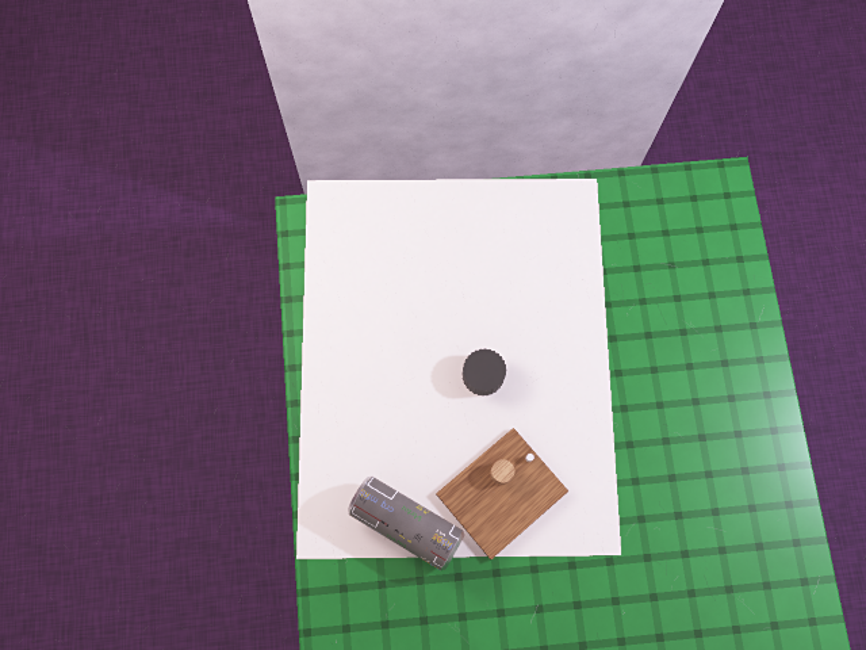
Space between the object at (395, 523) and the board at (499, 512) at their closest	0.9 centimetres
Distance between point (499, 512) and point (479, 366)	17.8 centimetres
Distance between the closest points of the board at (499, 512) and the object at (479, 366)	5.0 centimetres
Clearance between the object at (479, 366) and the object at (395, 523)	15.4 centimetres
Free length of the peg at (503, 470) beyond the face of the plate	2.2 centimetres
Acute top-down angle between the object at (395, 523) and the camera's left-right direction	30 degrees
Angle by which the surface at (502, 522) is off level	0 degrees
